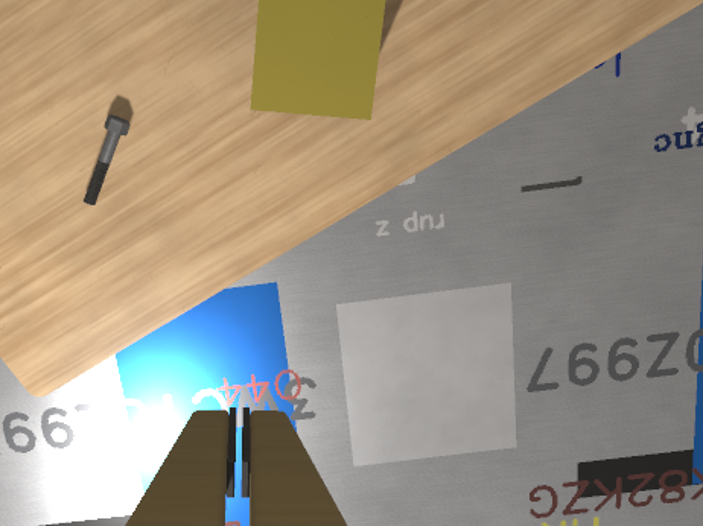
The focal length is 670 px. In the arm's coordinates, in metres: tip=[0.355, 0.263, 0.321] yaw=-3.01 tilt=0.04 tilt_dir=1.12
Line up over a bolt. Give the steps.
Bolt: at (105, 155)
Where the gripper would land: (254, 165)
Error right in the picture ≈ -0.089 m
Error up in the picture ≈ 0.005 m
Picture right, in the arm's axes = (cos(yaw), sin(yaw)) = (cos(-3.01), sin(-3.01)) = (-0.991, -0.131)
Picture up, in the arm's axes = (-sin(yaw), cos(yaw)) = (0.131, -0.991)
Move = error right × picture right + error up × picture up = -0.089 × (-0.991, -0.131) + 0.005 × (0.131, -0.991) = (0.089, 0.007) m
Target = tip + move = (0.355, 0.263) + (0.089, 0.007) = (0.444, 0.270) m
Distance to move = √(0.089² + 0.007²) = 0.089 m
Already lined up (within 0.02 m)? 0.089 ≥ 0.02, so no
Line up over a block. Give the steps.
Block: at (317, 49)
Where the gripper would land: (254, 165)
Error right in the picture ≈ 0.030 m
Error up in the picture ≈ 0.069 m
Picture right, in the arm's axes = (cos(yaw), sin(yaw)) = (cos(-3.01), sin(-3.01)) = (-0.991, -0.131)
Picture up, in the arm's axes = (-sin(yaw), cos(yaw)) = (0.131, -0.991)
Move = error right × picture right + error up × picture up = 0.030 × (-0.991, -0.131) + 0.069 × (0.131, -0.991) = (-0.021, -0.072) m
Target = tip + move = (0.355, 0.263) + (-0.021, -0.072) = (0.334, 0.191) m
Distance to move = √((-0.021)² + (-0.072)²) = 0.075 m
Already lined up (within 0.02 m)? 0.075 ≥ 0.02, so no
